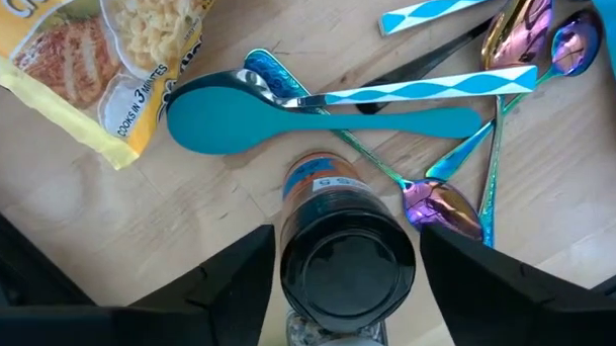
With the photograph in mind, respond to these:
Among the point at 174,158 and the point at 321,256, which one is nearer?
the point at 321,256

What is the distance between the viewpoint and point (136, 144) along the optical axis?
150 millimetres

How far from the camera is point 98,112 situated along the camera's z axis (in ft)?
0.476

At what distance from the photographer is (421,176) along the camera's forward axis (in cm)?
20.9

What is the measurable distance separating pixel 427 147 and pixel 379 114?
39mm

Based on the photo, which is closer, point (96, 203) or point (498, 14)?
point (498, 14)

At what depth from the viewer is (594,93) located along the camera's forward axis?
200mm

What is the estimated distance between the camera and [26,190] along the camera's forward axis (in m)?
0.198

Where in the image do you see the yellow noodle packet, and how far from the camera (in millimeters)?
[85,61], 138 millimeters

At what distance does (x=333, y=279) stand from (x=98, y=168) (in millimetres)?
167

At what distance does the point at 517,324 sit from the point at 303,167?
118 millimetres

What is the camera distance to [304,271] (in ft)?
0.336

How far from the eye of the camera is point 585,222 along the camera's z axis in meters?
0.225

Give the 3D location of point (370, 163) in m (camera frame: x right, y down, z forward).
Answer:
(0.039, -0.006, 0.204)

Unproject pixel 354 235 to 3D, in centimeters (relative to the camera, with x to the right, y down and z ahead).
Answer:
(1.4, 1.9, 10.1)

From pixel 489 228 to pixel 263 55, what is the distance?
183 millimetres

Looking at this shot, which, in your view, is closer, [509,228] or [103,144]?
[103,144]

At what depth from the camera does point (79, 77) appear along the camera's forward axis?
14.1 cm
